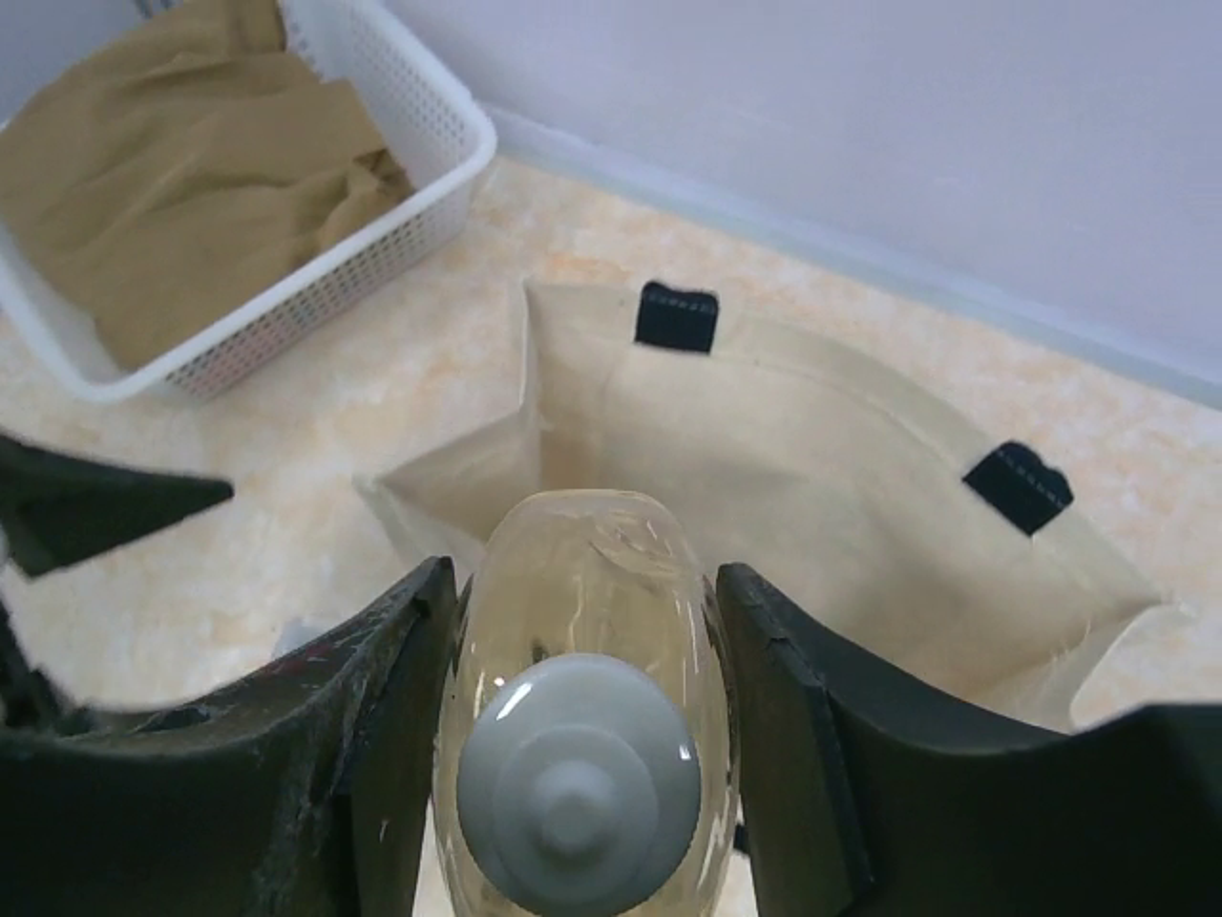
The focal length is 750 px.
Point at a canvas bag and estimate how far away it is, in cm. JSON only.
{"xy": [804, 463], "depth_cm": 42.3}
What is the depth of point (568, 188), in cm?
66.2
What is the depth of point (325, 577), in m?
0.543
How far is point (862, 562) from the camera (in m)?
0.450
